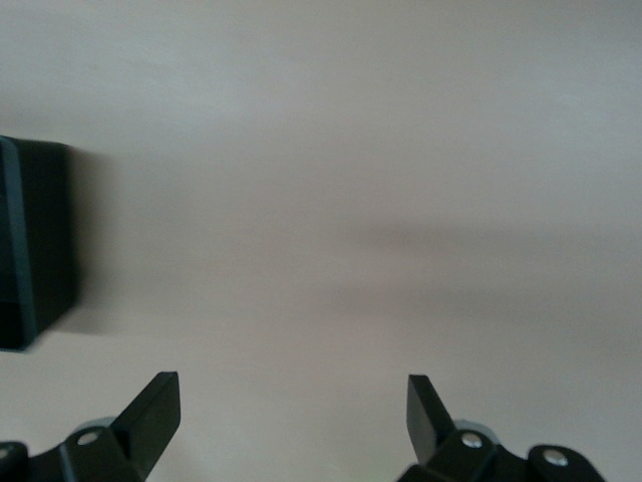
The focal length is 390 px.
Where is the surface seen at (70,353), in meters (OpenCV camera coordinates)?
(-0.371, 0.163, 0.564)

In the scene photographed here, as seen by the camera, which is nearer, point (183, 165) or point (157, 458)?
point (157, 458)

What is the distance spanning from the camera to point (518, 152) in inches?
18.73

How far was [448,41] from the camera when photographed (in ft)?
1.472

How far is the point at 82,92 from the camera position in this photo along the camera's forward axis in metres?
0.477

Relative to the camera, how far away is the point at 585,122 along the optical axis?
46.5cm

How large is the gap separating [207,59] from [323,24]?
144mm

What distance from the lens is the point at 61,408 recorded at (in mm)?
588

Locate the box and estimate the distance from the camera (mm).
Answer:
(35,241), 431 mm

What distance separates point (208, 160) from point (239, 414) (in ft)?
1.225

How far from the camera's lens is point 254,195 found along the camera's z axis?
0.499 meters

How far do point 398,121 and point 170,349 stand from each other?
443mm

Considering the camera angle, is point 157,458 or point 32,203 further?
point 32,203

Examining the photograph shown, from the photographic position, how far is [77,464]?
0.314 feet

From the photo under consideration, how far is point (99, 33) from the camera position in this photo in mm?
459

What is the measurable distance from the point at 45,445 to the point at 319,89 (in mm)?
677

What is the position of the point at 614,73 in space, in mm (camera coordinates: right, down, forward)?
(341, -198, 451)

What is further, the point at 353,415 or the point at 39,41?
the point at 353,415
